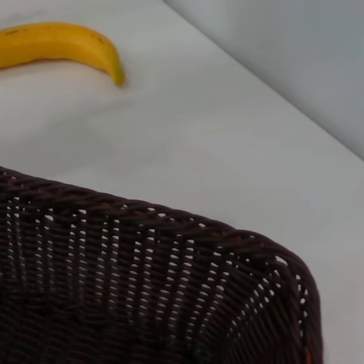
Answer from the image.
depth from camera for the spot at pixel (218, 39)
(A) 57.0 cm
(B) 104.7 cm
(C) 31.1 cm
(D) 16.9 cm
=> (A)
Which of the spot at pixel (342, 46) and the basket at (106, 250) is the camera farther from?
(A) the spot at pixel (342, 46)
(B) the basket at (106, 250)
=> (A)
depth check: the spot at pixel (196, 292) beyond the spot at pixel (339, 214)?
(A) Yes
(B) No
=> (B)
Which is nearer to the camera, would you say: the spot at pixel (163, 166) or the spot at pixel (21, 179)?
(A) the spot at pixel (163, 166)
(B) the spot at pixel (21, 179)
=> (B)
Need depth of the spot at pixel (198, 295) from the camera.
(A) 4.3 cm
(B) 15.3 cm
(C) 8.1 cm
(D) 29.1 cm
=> (D)
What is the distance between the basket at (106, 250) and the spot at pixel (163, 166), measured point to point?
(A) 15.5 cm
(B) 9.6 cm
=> (A)
